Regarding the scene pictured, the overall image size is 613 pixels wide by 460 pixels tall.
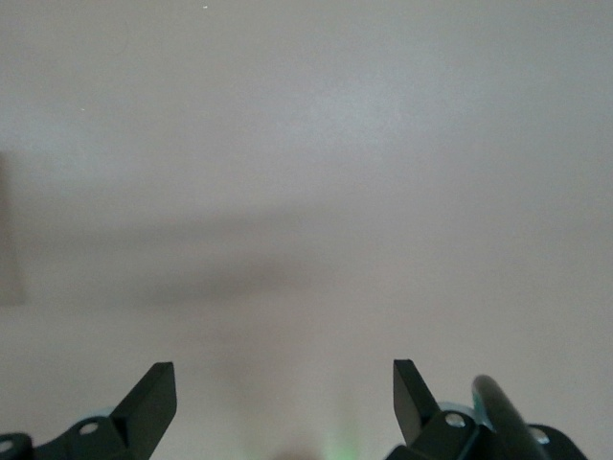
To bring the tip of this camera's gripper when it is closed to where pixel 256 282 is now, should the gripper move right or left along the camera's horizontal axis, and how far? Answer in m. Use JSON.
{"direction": "left", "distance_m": 0.077}

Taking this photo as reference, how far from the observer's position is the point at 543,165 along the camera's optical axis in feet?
1.91

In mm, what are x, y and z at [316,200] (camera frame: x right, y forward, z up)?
(12, 591, 49)

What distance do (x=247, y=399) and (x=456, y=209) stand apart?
0.49m

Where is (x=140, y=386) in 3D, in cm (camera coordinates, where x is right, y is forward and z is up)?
(-6.0, 13.1, -5.5)

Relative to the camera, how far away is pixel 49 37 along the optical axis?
54.1 cm

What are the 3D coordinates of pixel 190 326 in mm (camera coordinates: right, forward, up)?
(-202, 630, -162)

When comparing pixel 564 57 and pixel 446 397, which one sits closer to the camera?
pixel 564 57

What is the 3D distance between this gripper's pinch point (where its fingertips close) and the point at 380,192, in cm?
46.0

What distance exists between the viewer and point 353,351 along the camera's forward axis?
2.104ft

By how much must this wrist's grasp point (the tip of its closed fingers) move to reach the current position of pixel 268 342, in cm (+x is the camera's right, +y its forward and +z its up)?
(-5.8, 47.3, -13.1)

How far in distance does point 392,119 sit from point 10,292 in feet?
2.25

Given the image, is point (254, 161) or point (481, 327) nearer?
point (254, 161)

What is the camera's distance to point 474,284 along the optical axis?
2.033 feet

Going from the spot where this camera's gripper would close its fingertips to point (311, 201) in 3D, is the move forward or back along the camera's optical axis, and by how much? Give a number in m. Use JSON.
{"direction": "forward", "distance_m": 0.427}

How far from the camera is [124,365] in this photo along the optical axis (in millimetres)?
643

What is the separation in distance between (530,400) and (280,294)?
1.614 ft

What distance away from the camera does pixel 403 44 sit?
1.793ft

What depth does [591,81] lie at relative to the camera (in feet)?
1.83

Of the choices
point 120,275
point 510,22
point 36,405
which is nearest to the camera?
point 510,22

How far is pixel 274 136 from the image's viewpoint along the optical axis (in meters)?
0.57

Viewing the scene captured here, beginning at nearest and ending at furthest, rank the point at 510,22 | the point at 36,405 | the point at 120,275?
the point at 510,22
the point at 120,275
the point at 36,405

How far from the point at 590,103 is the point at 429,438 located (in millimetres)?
664

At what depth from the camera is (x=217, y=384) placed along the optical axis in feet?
2.14

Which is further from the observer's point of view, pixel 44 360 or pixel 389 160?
pixel 44 360

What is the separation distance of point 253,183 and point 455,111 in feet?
1.09

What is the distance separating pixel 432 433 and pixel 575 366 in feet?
2.38
